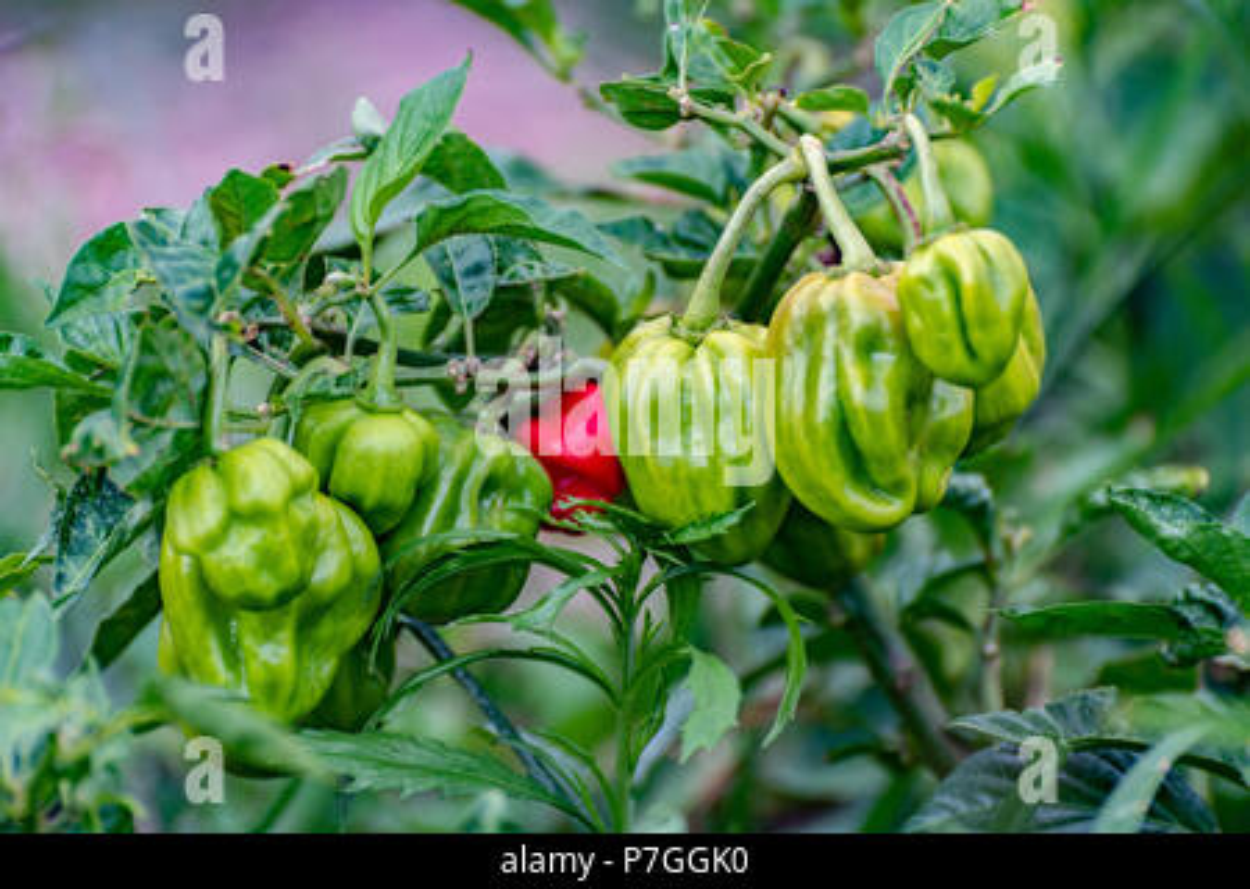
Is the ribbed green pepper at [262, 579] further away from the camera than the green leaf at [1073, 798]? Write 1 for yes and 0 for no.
0
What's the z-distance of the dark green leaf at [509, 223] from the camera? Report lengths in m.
0.374
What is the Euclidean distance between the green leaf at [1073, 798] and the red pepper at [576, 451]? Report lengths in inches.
4.6
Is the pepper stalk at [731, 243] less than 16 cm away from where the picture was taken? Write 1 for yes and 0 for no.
0
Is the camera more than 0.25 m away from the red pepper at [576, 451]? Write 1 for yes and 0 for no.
1
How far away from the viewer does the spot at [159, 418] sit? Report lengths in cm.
34.5
